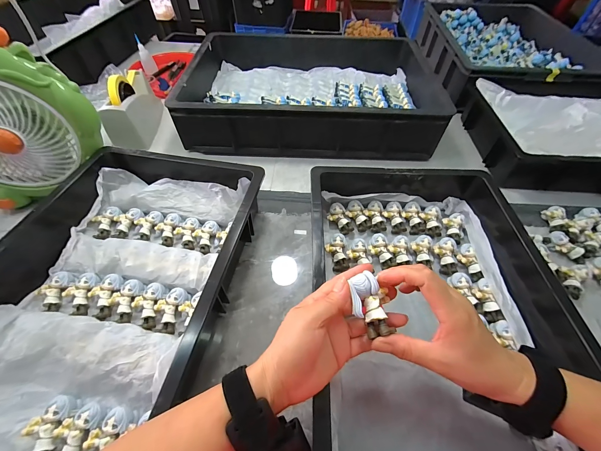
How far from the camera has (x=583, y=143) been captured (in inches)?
19.36

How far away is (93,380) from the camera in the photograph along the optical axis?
1.005ft

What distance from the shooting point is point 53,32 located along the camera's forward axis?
94.3cm

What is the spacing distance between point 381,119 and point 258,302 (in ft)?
1.375

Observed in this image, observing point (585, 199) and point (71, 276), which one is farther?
point (585, 199)

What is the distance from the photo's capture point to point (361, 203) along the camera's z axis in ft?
1.587

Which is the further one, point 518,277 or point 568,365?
point 518,277

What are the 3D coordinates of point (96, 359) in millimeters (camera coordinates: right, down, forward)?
(-243, 159, 309)

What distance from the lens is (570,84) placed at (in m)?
0.609

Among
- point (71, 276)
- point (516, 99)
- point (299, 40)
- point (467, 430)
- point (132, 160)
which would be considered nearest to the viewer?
point (467, 430)

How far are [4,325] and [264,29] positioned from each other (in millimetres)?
2185

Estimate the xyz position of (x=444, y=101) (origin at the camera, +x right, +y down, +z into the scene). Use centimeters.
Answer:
(29.3, -25.2, 52.8)

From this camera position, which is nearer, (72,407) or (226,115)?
(72,407)

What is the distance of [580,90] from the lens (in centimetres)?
61.0

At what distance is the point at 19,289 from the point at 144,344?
22.5cm

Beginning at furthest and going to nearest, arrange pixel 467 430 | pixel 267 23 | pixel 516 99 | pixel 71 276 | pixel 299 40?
pixel 267 23 > pixel 299 40 > pixel 516 99 > pixel 71 276 > pixel 467 430

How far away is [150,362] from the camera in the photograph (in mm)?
307

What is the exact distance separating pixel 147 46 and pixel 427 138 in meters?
0.871

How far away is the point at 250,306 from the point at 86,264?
0.255m

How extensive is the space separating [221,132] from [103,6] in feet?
2.600

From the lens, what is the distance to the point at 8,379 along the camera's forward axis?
30.4cm

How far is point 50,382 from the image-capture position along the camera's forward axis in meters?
0.312

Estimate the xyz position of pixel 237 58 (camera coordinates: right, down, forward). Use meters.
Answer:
(-0.184, -0.489, 0.759)
